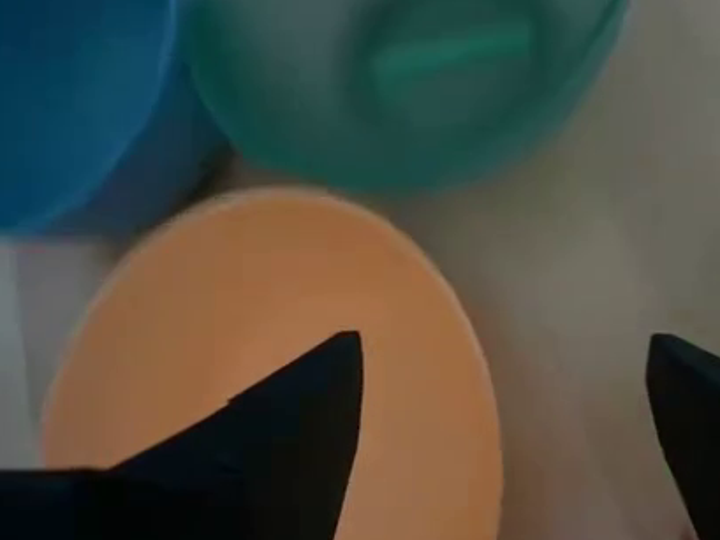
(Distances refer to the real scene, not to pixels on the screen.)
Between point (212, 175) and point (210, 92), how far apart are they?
0.087 meters

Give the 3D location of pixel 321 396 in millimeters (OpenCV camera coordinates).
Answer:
(-5, 18, 83)

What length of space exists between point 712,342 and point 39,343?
0.333 m

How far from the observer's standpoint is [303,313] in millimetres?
251

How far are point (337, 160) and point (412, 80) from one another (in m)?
0.055

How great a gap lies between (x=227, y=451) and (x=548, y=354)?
0.165 metres

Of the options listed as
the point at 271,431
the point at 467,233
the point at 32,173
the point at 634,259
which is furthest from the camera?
the point at 32,173

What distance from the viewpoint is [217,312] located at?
254 mm

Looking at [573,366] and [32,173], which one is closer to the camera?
[573,366]

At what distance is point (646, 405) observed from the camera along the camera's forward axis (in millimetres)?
188

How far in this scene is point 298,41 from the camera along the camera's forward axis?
0.255 m

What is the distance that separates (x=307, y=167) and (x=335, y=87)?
0.186 ft

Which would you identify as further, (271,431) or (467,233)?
(467,233)

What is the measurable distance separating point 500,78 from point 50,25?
0.793 ft

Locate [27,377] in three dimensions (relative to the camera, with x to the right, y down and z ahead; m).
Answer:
(-0.178, 0.058, 0.337)

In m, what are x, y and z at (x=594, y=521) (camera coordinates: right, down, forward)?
(0.081, 0.087, 0.188)

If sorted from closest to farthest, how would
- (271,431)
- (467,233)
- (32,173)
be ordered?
1. (271,431)
2. (467,233)
3. (32,173)

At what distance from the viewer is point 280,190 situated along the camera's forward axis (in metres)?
0.205

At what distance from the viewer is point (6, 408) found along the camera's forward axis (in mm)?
339

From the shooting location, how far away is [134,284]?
0.799ft

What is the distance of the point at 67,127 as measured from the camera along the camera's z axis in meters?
0.326

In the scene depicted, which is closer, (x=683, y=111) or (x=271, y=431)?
(x=271, y=431)

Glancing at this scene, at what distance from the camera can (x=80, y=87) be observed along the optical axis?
0.330m
